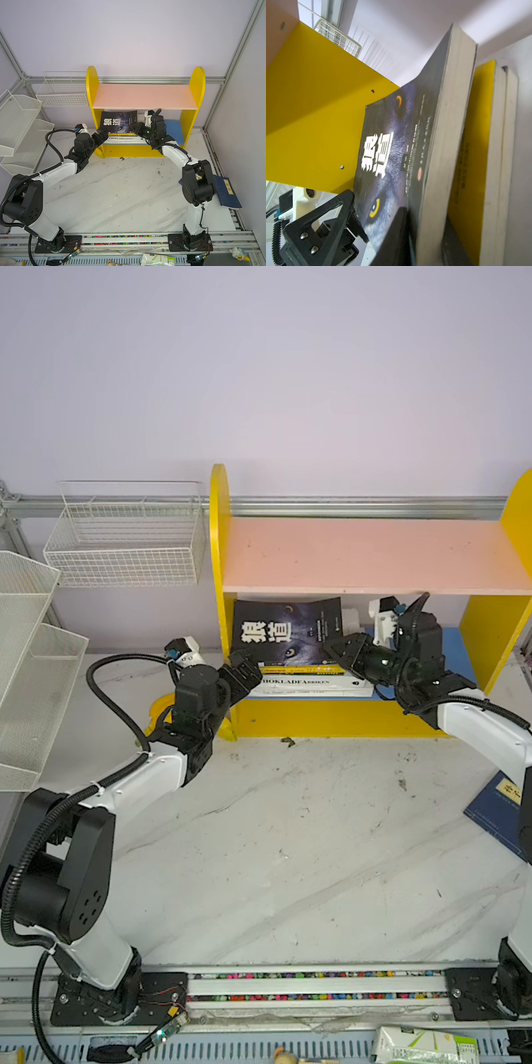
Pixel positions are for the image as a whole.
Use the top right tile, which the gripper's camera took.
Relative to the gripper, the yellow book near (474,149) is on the right.
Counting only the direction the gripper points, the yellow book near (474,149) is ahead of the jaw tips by 1.9 centimetres.
